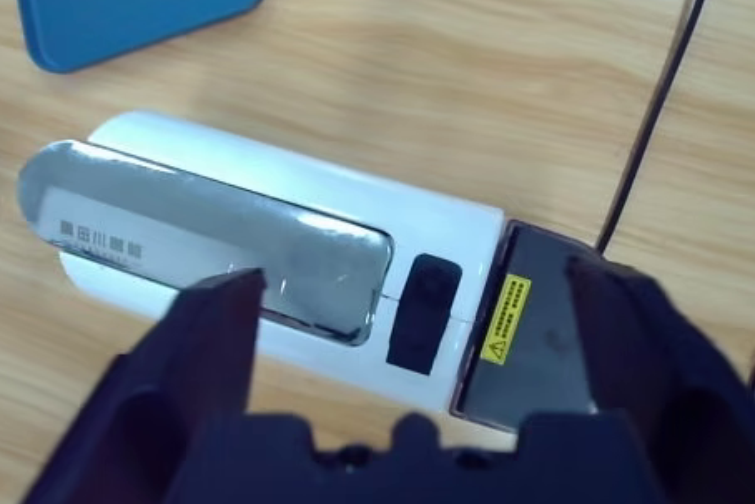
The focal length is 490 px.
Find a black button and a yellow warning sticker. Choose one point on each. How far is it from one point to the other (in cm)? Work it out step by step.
Black button: at (424, 311), depth: about 19.8 cm
Yellow warning sticker: at (503, 328), depth: about 24.9 cm
Difference in the image plane: about 4.2 cm
Depth difference = 24.9 - 19.8 = 5.1 cm
Straight-line distance = sqrt(difference in the image plane^2 + depth difference^2) = sqrt(4.2^2 + 5.1^2) = 6.6 cm
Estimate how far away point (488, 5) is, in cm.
41.1
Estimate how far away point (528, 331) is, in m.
0.25
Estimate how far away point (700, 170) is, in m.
0.39
